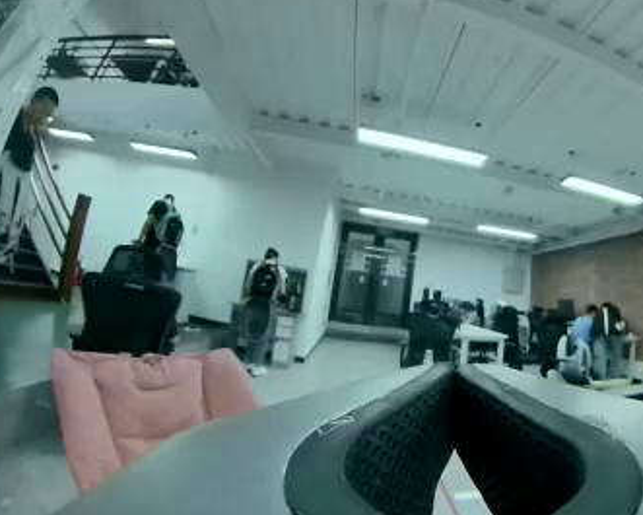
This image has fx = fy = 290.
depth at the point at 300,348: 4.21 m
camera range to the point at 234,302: 4.05 m
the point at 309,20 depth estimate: 1.86 m
